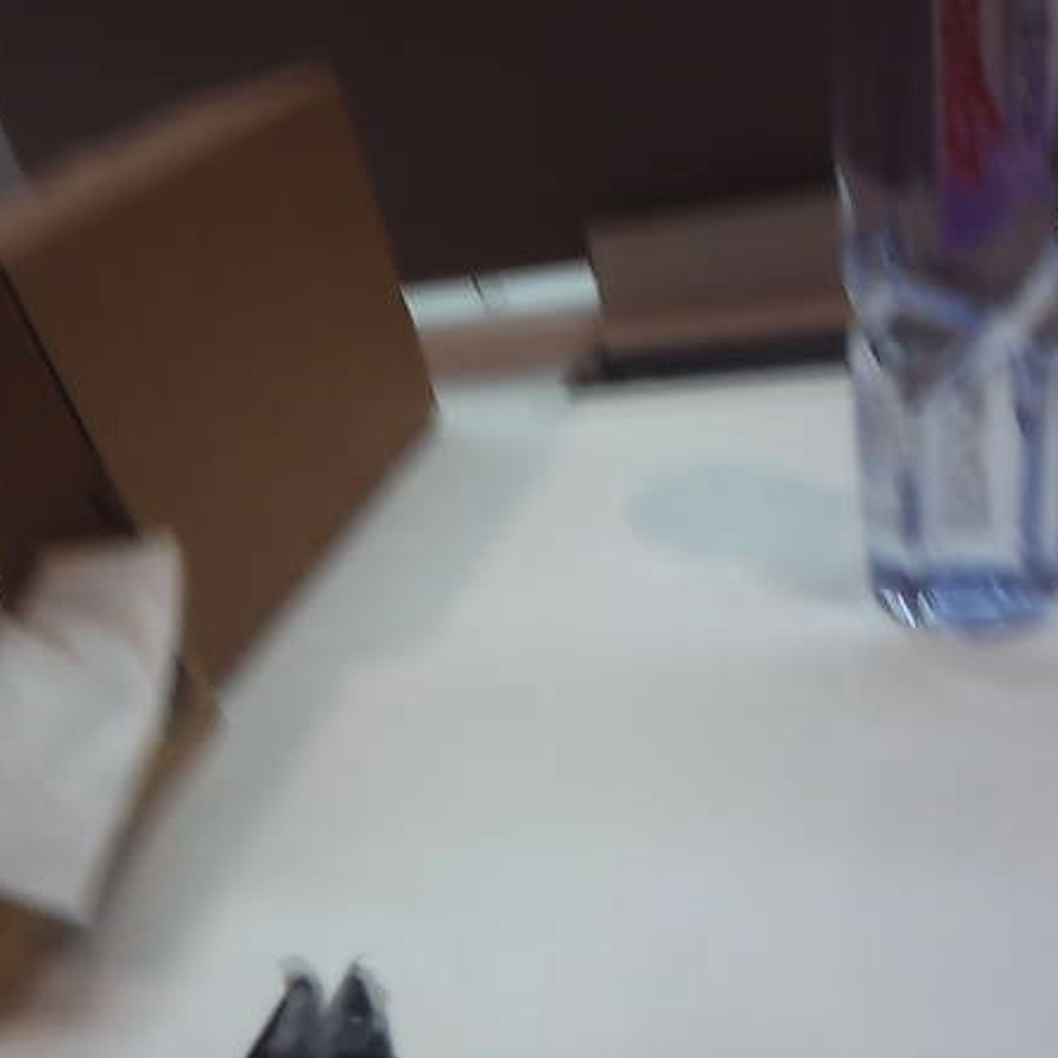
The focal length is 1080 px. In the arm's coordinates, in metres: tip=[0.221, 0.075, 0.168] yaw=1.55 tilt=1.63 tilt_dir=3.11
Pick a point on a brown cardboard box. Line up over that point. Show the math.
Brown cardboard box: pixel (167, 343)
Spot straight below the gripper: below the image
Error right in the image ~ -0.106 m
Error up in the image ~ 0.327 m
Image right, in the arm's axes = (cos(yaw), sin(yaw)) = (cos(1.55), sin(1.55)) = (0.021, 1.000)
Image up, in the arm's axes = (-sin(yaw), cos(yaw)) = (-1.000, 0.021)
Move = error right * image right + error up * image up = -0.106 * (0.021, 1.000) + 0.327 * (-1.000, 0.021) = (-0.329, -0.099) m
Target = tip + move = (0.221, 0.075) + (-0.329, -0.099) = (-0.108, -0.024) m
Distance to move = sqrt((-0.329)**2 + (-0.099)**2) = 0.344 m
Lined up before moving (within 0.02 m)? 0.344 >= 0.02, so no
